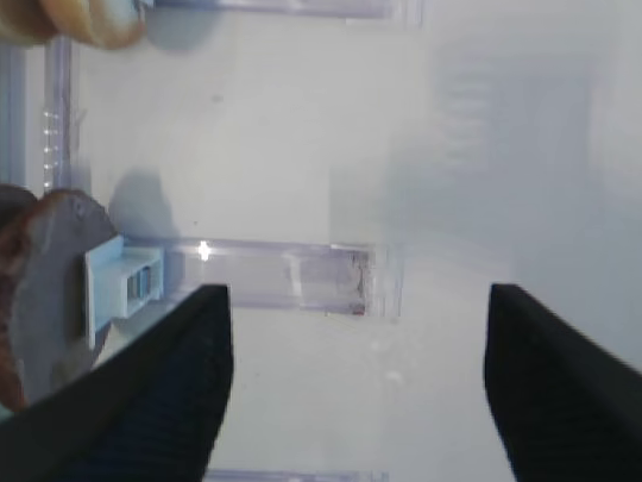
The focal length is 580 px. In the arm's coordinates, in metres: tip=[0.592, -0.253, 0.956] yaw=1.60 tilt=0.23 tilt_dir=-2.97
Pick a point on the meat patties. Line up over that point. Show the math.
Meat patties: at (30, 294)
Where the gripper would land: (367, 203)
Gap right in the picture ≈ -0.120 m
Gap up in the picture ≈ -0.022 m
Picture right, in the arm's axes = (cos(yaw), sin(yaw)) = (cos(1.60), sin(1.60)) = (-0.029, 1.000)
Picture up, in the arm's axes = (-sin(yaw), cos(yaw)) = (-1.000, -0.029)
Move = gap right * picture right + gap up * picture up = -0.120 * (-0.029, 1.000) + (-0.022) * (-1.000, -0.029) = (0.025, -0.119) m
New position = tip + move = (0.592, -0.253) + (0.025, -0.119) = (0.617, -0.372) m
Distance to move = sqrt(0.025^2 + (-0.119)^2) = 0.122 m
Lined up already (within 0.02 m)? 0.122 >= 0.02, so no
